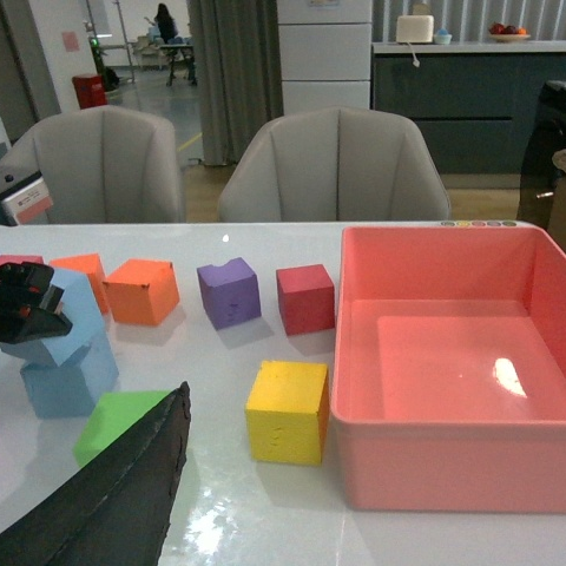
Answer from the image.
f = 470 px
Find the left/right offset of the yellow cube relative to the tips of the gripper. [centimetres] Answer: Left by 4.1 cm.
How far must the jaws travel forward to reach the level of the yellow cube? [centimetres] Answer: Around 20.7 cm.
Please tell me how far I should go up or down in the gripper's frame to center on the yellow cube. [centimetres] Answer: Down by 19.8 cm.
